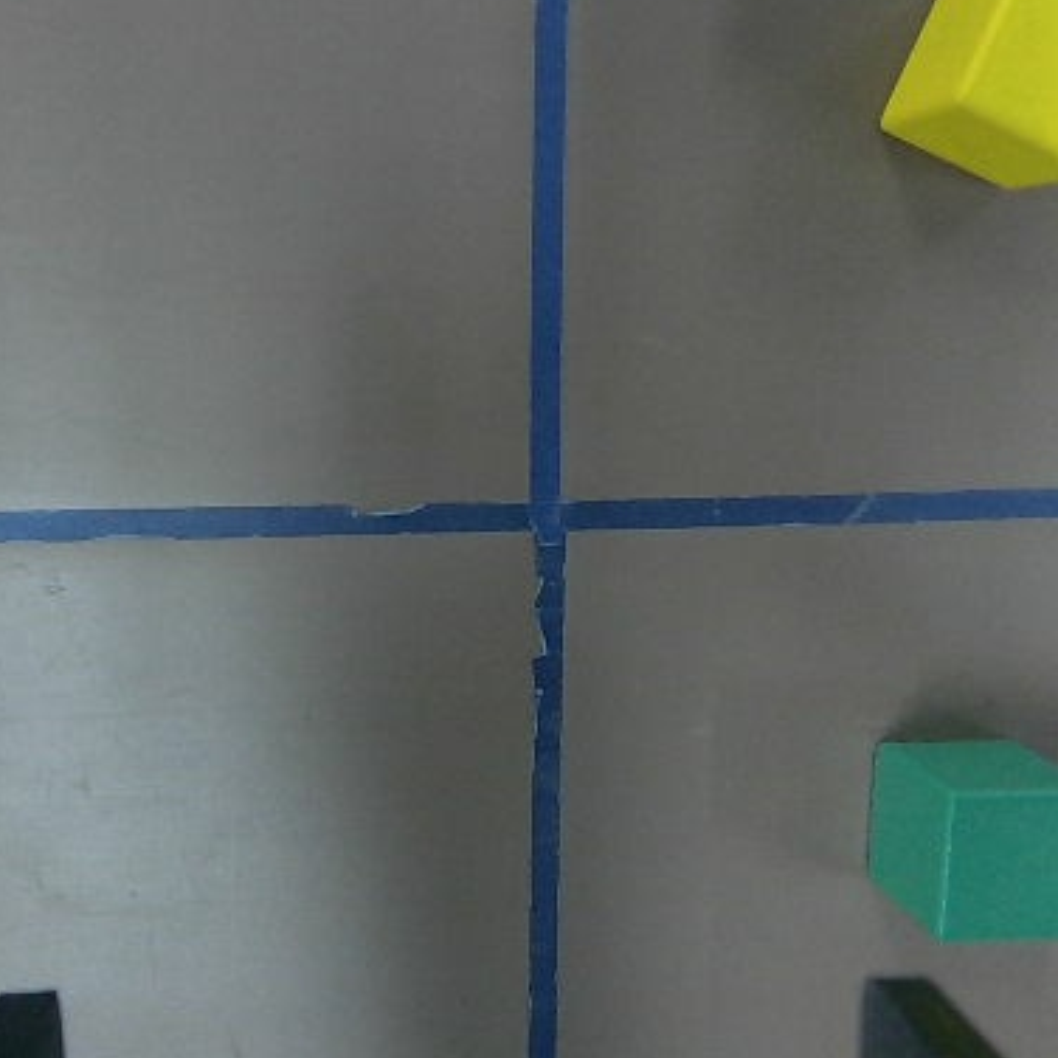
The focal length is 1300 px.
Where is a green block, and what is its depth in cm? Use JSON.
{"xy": [983, 834], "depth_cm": 39.7}
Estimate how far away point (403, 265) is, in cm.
40.6
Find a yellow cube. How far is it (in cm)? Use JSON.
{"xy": [1039, 46], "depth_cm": 35.8}
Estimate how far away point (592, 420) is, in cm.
41.8
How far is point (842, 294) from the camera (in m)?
0.42
